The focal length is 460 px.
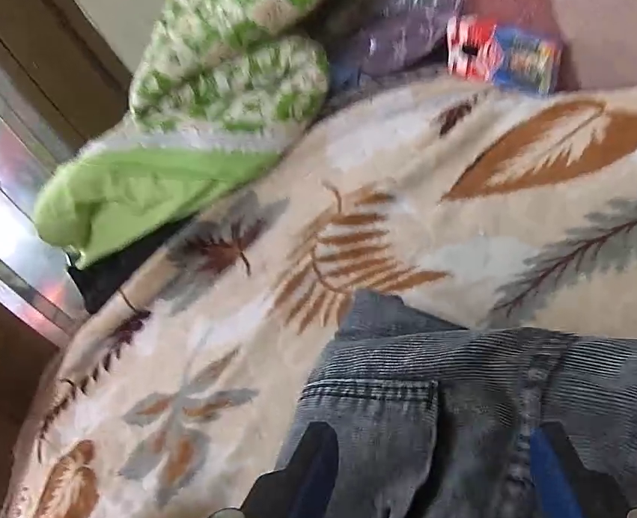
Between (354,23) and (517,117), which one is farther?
(354,23)

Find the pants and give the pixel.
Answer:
(579,437)

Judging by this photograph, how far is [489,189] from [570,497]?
27.8 centimetres

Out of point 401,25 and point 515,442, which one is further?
point 401,25

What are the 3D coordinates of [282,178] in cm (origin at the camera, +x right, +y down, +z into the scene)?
(-3.9, -8.4, 47.8)

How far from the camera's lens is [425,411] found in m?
0.168

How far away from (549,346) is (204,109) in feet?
1.429

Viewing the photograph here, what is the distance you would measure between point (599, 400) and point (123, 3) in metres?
1.228

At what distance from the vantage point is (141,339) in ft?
1.540

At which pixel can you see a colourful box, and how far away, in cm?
(505, 55), 37.8 cm

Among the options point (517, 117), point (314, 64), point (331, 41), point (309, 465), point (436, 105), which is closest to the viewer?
point (309, 465)

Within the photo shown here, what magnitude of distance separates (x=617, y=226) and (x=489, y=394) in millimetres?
155

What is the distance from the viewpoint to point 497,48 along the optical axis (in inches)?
15.04

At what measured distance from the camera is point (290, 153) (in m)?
0.486

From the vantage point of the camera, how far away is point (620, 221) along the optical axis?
0.762 feet

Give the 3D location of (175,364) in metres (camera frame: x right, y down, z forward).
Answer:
(-0.134, 0.091, 0.399)

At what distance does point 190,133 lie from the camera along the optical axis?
0.468 metres

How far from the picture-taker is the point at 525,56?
0.365m

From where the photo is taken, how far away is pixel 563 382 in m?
0.137
